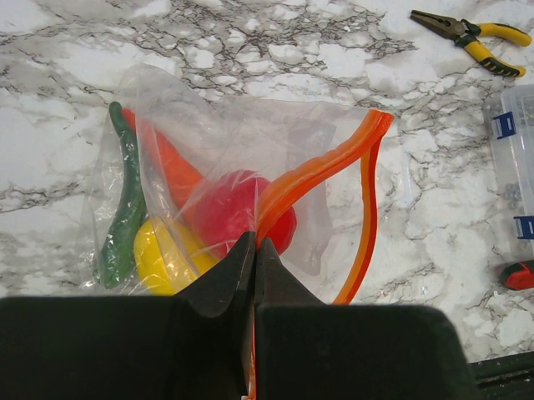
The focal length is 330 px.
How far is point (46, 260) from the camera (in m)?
0.299
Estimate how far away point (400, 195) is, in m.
0.371
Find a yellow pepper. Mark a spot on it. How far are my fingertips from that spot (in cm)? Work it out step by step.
Where the fingertips would meet: at (255, 245), depth: about 14.9 cm
Yellow pepper: at (163, 278), depth: about 28.4 cm
Forward = object depth - fingertip depth = 28.4 - 14.9 = 13.5 cm
Right of the fingertips: about -8.5 cm
Down from the fingertips: about 4.6 cm
Distance = sqrt(forward^2 + right^2 + down^2) = sqrt(13.5^2 + (-8.5)^2 + 4.6^2) = 16.6 cm
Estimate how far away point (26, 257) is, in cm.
29.6
